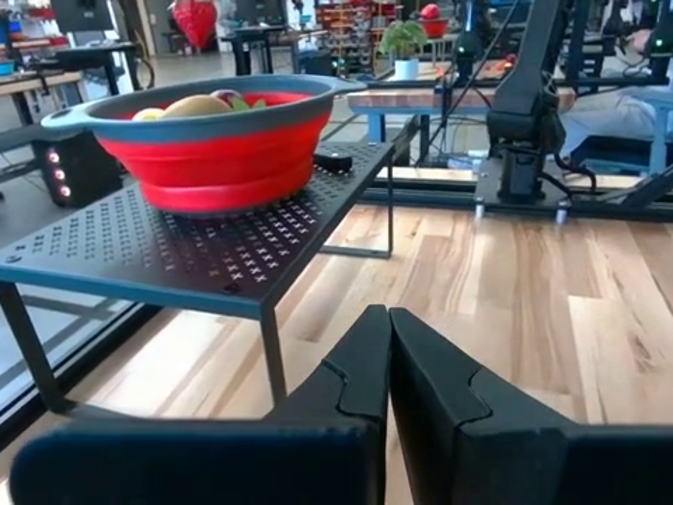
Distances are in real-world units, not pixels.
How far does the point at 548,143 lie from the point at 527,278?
213mm

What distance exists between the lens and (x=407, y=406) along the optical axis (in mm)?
84

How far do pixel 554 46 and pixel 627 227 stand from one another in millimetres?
252

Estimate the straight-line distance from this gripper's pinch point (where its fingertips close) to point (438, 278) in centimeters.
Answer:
40.8

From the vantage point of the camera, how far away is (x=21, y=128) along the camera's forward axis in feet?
10.143

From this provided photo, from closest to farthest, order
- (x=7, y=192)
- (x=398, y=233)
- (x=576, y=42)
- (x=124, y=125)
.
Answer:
(x=124, y=125), (x=398, y=233), (x=576, y=42), (x=7, y=192)

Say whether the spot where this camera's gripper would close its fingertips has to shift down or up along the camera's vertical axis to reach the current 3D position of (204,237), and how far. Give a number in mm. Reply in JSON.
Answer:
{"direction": "up", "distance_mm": 30}

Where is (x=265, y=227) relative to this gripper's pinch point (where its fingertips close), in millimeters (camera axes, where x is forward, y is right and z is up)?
(218, -63, 37)

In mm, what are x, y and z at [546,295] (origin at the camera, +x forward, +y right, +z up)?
(459, 215, -44)

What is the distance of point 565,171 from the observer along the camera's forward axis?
713 mm

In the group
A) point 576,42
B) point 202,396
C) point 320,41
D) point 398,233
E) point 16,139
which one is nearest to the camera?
point 202,396

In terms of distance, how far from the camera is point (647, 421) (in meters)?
0.313

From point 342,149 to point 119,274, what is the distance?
0.949 ft

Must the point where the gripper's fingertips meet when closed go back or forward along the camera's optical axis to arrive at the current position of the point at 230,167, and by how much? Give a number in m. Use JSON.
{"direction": "forward", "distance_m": 0.198}

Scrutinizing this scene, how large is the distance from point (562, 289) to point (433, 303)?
138 millimetres

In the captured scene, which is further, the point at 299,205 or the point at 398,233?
the point at 398,233

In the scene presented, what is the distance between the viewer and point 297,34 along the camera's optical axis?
182.29 inches

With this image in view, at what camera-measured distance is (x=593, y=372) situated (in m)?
0.359

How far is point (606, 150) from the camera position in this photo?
189.9 cm

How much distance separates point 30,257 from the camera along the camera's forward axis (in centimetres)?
31.2

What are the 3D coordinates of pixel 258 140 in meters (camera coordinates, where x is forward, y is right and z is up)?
(0.298, -0.051, 0.073)

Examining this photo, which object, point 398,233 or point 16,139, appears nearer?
point 398,233

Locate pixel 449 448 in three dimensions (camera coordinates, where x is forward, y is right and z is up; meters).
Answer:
(0.063, 0.016, -0.027)

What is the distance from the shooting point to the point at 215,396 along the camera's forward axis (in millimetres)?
370

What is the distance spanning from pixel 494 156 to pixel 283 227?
0.588 metres

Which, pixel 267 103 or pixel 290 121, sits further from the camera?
pixel 267 103

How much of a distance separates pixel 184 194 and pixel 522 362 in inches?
11.84
